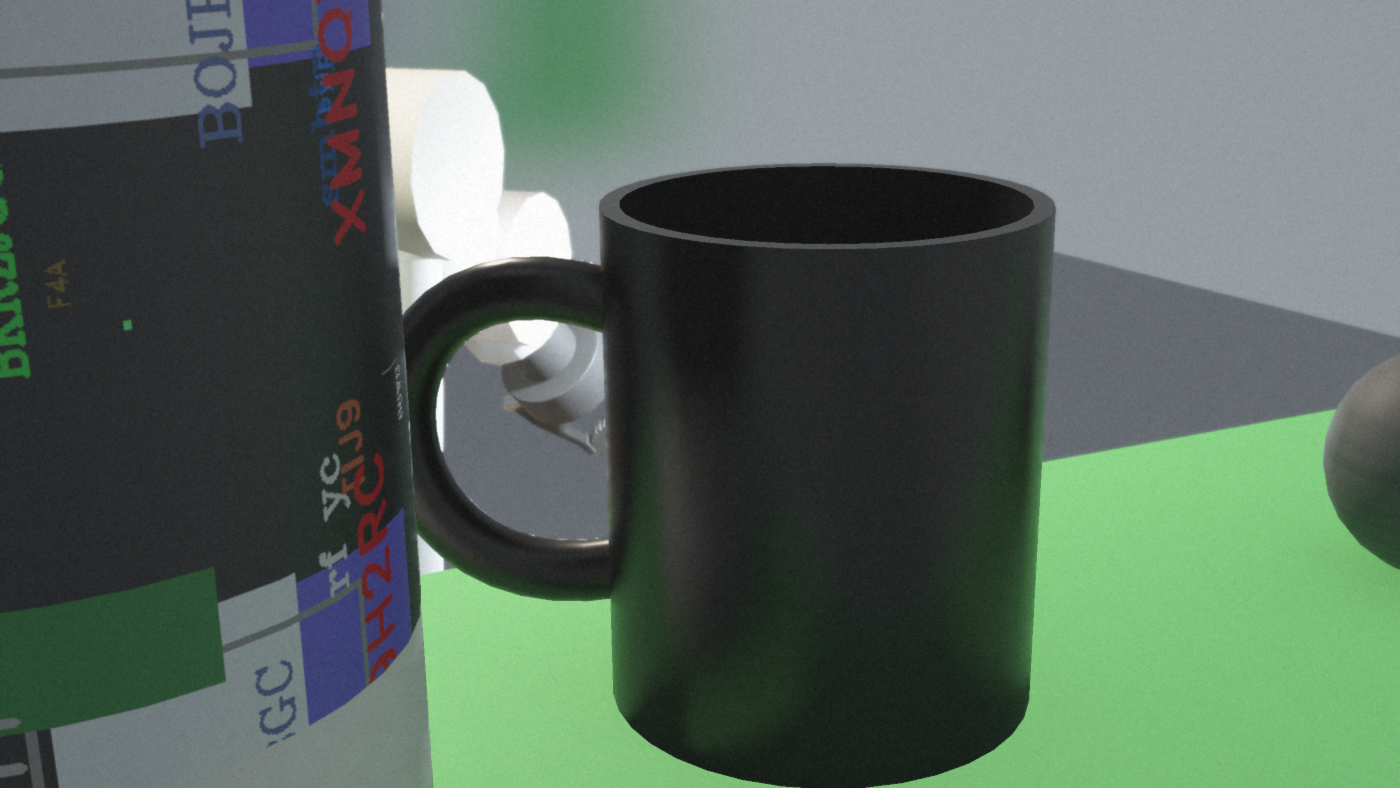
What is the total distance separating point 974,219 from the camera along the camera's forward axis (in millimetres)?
261

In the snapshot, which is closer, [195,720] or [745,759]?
[195,720]

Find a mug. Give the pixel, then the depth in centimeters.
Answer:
[790,460], 22.0 centimeters

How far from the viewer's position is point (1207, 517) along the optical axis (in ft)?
1.09

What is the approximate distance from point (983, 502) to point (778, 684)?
0.126 ft

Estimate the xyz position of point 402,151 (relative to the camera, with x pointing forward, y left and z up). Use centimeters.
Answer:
(88.9, 16.1, 13.1)

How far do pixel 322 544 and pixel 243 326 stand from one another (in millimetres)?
26

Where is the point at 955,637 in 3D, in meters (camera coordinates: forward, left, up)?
(0.233, -0.036, -0.035)

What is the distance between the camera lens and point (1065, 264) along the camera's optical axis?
21.109 ft

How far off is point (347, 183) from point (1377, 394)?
0.20m

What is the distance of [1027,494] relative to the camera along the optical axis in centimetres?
23.9

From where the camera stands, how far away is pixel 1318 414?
1.294 ft

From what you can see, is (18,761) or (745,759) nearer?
(18,761)

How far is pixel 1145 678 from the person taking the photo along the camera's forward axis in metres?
0.27

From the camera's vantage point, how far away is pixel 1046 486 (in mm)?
350

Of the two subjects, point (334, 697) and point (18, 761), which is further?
point (334, 697)

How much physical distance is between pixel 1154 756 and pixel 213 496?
0.487 feet

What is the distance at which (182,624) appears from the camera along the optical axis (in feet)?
0.52
